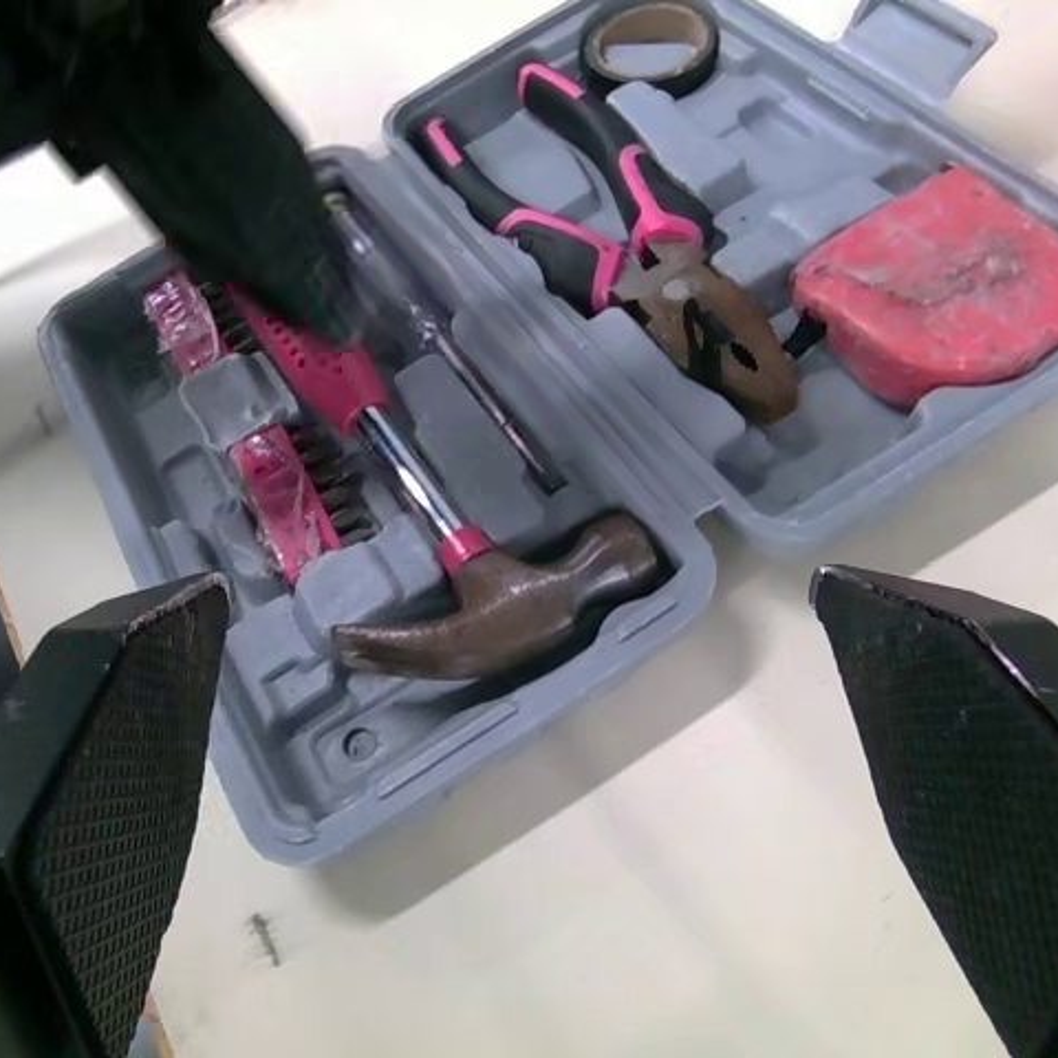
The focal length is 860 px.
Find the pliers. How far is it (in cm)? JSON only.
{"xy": [702, 318], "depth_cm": 22.2}
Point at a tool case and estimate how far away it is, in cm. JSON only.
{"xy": [805, 133], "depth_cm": 25.4}
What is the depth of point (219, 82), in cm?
16.4
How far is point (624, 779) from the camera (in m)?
0.194
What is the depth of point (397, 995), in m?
0.183
